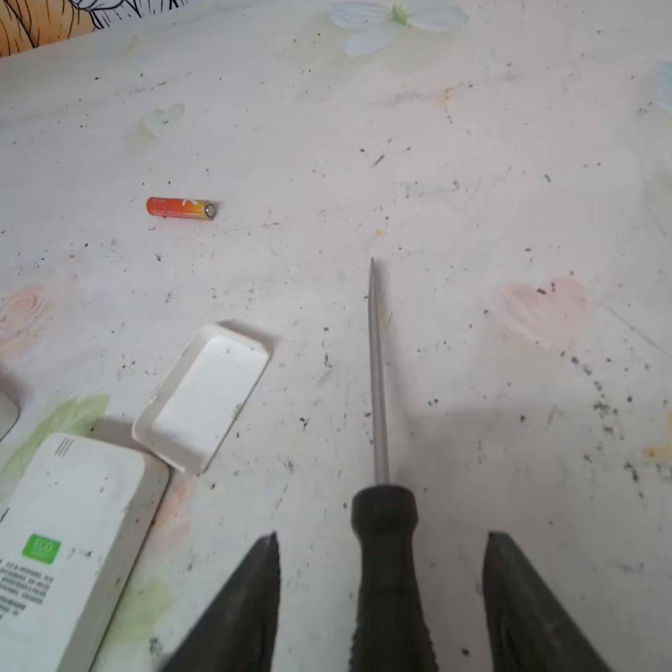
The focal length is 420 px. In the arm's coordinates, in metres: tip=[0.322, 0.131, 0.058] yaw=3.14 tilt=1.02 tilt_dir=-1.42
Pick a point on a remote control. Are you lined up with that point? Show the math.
Remote control: pixel (54, 560)
Going straight down, the gripper lands at: (378, 559)
Gap right in the image ≈ -0.125 m
Gap up in the image ≈ 0.003 m
Image right, in the arm's axes = (cos(yaw), sin(yaw)) = (cos(3.14), sin(3.14)) = (-1.000, 0.002)
Image up, in the arm's axes = (-sin(yaw), cos(yaw)) = (-0.002, -1.000)
Move = gap right × image right + gap up × image up = -0.125 × (-1.000, 0.002) + 0.003 × (-0.002, -1.000) = (0.125, -0.003) m
New position = tip + move = (0.322, 0.131) + (0.125, -0.003) = (0.447, 0.128) m
Distance to move = √(0.125² + (-0.003)²) = 0.125 m
Lined up (within 0.02 m)? 0.125 ≥ 0.02, so no
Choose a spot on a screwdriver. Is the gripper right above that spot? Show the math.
Screwdriver: pixel (376, 388)
Going straight down, the gripper lands at: (378, 559)
Gap right in the image ≈ -0.014 m
Gap up in the image ≈ 0.059 m
Image right, in the arm's axes = (cos(yaw), sin(yaw)) = (cos(3.14), sin(3.14)) = (-1.000, 0.002)
Image up, in the arm's axes = (-sin(yaw), cos(yaw)) = (-0.002, -1.000)
Move = gap right × image right + gap up × image up = -0.014 × (-1.000, 0.002) + 0.059 × (-0.002, -1.000) = (0.014, -0.059) m
New position = tip + move = (0.322, 0.131) + (0.014, -0.059) = (0.336, 0.072) m
Distance to move = √(0.014² + (-0.059)²) = 0.061 m
Lined up (within 0.02 m)? 0.061 ≥ 0.02, so no
